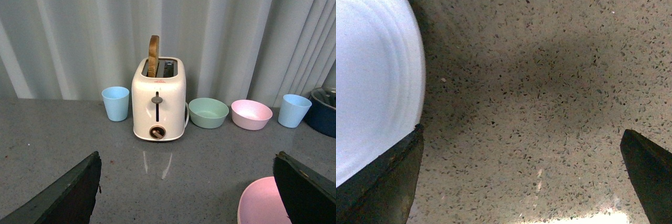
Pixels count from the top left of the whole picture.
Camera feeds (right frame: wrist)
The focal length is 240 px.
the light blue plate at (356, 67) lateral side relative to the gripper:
Left
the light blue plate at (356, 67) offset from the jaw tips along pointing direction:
8.1 centimetres
